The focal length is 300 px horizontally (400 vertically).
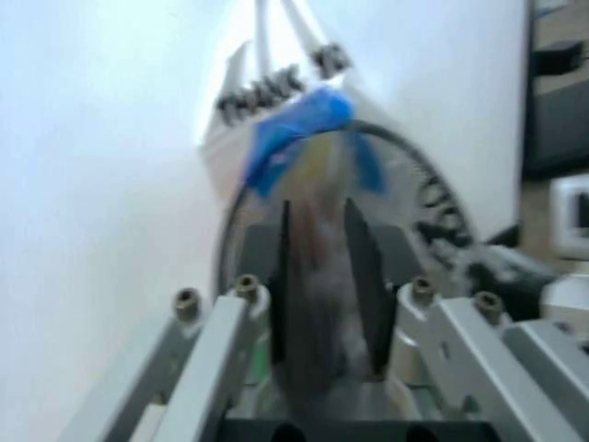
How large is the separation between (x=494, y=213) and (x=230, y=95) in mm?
631

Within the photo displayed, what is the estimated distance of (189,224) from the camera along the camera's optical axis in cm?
48.0

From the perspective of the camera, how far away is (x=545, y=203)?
817 mm

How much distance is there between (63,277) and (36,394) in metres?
0.164

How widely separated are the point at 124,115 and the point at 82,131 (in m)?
0.057

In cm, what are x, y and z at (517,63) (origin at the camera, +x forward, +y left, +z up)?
(60.5, -46.1, 24.3)

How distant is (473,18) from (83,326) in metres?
0.784

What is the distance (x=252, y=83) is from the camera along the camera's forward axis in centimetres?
43.1

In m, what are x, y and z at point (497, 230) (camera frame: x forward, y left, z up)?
(0.711, -0.493, -0.016)

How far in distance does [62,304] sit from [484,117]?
80.8 cm

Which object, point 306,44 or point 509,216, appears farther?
point 509,216

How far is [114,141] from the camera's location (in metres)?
0.419

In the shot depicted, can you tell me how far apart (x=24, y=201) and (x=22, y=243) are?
4.8 cm

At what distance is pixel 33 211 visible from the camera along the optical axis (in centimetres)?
41.1

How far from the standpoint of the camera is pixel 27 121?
38.3cm

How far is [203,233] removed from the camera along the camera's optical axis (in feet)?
1.610

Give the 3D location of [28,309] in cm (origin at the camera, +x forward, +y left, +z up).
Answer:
(44.1, 39.5, -9.9)

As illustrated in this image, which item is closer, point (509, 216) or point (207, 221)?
point (207, 221)

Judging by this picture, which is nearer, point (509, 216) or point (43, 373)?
point (43, 373)

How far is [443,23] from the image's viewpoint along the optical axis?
0.528 meters

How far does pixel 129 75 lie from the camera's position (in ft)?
1.325
